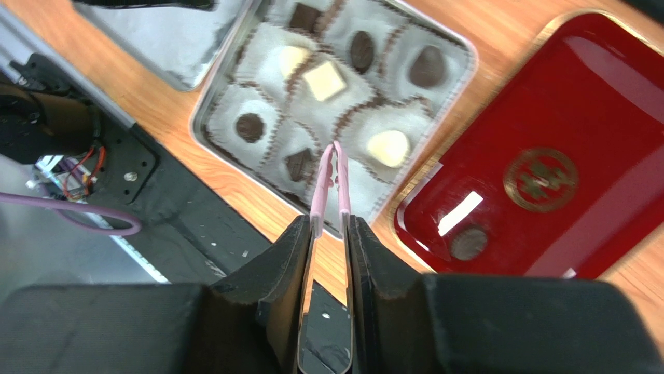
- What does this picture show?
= It shows my gripper with pinkish fingertips over a tray of what look like chocolates, next to a red tray on a wooden table.
- Fingertips: closer than 11 centimetres to the red tray at x=592, y=101? Write 1 for yes and 0 for no.
= 0
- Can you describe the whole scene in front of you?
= I'm looking down at a wooden surface with a light-coloured tray holding dark and cream pieces that look like chocolates, set in paper liners. To the right is a shiny red tray with a gold round emblem and one dark round piece on it. On the left are a dark strip, some robot-like hardware with exposed wires, and a purple cable, while my black gripper with pinkish tips reaches in from the bottom.
